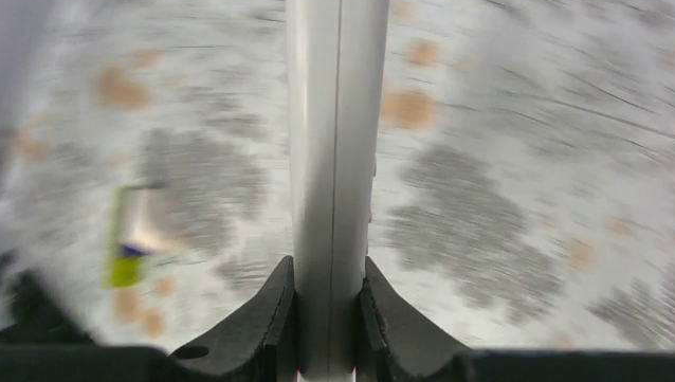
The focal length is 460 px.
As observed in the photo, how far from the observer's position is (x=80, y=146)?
0.480 meters

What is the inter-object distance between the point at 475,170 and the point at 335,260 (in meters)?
0.222

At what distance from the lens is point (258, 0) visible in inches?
15.15

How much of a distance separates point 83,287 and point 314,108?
0.484 m

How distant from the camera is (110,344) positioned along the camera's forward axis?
1.530ft

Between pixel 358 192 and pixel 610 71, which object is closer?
pixel 358 192

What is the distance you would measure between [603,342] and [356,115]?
10.24 inches

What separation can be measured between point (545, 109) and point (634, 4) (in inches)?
2.89

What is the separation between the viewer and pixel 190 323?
1.327 feet

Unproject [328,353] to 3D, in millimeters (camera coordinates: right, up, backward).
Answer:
(-2, -41, -112)

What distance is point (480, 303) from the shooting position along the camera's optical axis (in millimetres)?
298

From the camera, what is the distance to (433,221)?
31.4 cm

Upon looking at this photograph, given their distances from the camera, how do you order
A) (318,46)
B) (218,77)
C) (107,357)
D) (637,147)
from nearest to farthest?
1. (107,357)
2. (318,46)
3. (637,147)
4. (218,77)

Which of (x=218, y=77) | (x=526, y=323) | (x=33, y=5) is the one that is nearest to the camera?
(x=526, y=323)

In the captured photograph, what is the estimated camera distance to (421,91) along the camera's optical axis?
0.322 meters

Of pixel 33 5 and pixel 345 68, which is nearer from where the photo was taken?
pixel 345 68

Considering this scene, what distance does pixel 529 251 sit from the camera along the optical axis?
0.287 metres

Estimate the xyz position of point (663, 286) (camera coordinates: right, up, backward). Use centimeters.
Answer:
(18.3, -5.4, -25.6)

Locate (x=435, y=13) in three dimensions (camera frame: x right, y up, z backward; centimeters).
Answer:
(6.7, 12.2, -32.0)

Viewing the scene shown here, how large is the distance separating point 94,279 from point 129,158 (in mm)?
134

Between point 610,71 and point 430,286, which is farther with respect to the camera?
point 430,286

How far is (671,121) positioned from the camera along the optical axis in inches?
10.16

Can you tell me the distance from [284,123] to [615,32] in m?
0.231
